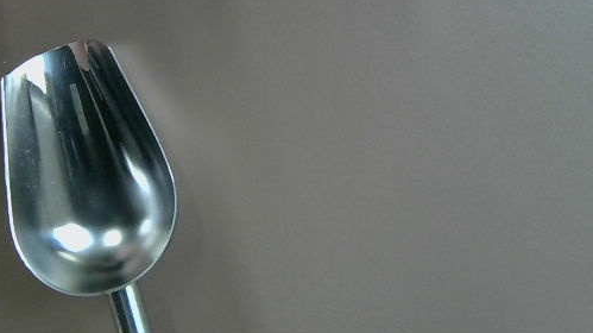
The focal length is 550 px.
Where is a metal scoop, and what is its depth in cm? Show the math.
Location: (87, 174)
Endpoints: (9, 223), (175, 208)
Size in pixels = √((175 − 9)² + (223 − 208)²) = 167 px
Physical size ≈ 9.9 cm
Depth = focal length × physical size / size in pixels = 550 × 9.9 / 167 = 32.6 cm
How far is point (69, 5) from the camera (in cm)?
35.1
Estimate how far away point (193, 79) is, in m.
0.353
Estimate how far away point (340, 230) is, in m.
0.358
